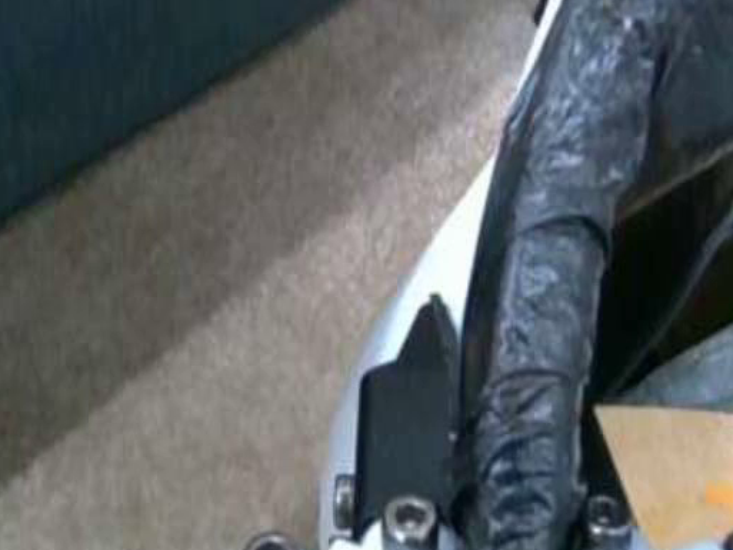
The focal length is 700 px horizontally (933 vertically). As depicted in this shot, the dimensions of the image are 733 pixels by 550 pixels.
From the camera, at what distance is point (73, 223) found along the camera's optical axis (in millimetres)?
500

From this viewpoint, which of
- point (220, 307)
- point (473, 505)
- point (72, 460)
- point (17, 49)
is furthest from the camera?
point (220, 307)

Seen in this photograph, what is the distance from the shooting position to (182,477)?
438mm

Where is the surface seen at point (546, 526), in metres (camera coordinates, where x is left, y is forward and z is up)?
(-0.025, 0.096, -0.027)

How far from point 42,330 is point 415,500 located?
16.58 inches

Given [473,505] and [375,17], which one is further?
[375,17]

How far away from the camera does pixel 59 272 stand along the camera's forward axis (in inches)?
18.94

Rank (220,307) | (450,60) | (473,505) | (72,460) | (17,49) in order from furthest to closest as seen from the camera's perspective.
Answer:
(450,60)
(220,307)
(72,460)
(17,49)
(473,505)

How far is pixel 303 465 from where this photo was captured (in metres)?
0.457

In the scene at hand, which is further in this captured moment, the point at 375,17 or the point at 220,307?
the point at 375,17

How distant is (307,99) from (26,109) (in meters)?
0.342

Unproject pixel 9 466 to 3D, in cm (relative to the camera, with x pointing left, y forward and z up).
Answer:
(21.3, 42.0, -8.6)

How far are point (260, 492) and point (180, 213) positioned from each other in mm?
172

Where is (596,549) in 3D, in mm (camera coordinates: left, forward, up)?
(-32, 95, -29)

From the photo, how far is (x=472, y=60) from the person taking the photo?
2.152 ft

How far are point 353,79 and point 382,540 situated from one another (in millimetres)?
540

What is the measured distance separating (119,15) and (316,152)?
0.981ft

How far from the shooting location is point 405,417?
0.373 feet

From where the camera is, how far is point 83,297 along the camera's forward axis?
0.477m

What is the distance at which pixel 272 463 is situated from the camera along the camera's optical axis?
17.85 inches

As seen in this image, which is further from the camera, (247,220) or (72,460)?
(247,220)

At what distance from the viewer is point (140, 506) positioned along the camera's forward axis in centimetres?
42.5

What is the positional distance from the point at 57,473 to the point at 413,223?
11.40 inches
